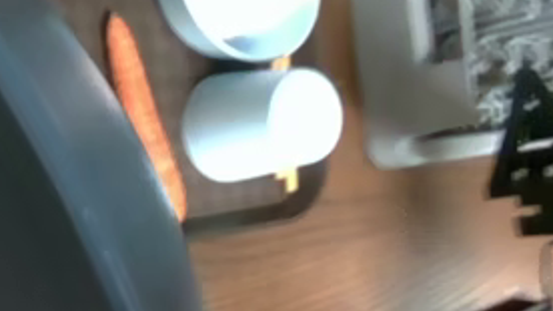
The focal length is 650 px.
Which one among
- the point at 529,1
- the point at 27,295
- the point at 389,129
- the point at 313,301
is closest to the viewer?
the point at 27,295

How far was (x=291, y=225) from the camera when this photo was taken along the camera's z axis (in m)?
0.50

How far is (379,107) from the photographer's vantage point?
550 mm

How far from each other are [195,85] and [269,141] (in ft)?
0.29

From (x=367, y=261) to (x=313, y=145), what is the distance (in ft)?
0.61

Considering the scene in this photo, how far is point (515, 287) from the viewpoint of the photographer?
0.69 metres

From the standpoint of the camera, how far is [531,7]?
645 mm

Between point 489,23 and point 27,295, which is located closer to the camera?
point 27,295

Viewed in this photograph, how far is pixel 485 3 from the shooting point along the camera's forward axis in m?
0.59

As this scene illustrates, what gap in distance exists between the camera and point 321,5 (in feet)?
1.76

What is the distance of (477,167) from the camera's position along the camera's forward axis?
664 mm

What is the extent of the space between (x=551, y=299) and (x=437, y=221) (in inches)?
7.43

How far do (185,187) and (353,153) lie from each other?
6.70 inches

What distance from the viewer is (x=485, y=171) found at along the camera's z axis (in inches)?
26.44

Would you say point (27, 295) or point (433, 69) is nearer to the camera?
point (27, 295)

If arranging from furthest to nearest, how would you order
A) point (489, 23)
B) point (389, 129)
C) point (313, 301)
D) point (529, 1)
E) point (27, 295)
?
point (529, 1)
point (489, 23)
point (389, 129)
point (313, 301)
point (27, 295)

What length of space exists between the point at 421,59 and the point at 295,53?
0.322 feet

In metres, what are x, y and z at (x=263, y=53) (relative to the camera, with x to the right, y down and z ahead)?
(-0.009, -0.067, 0.429)

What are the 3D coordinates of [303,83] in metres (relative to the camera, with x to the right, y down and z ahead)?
(0.015, -0.043, 0.395)

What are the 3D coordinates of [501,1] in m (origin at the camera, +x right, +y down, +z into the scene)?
(0.200, -0.138, 0.608)

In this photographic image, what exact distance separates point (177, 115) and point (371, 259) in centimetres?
21.9

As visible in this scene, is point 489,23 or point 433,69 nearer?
point 433,69

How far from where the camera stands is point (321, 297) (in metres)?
0.51
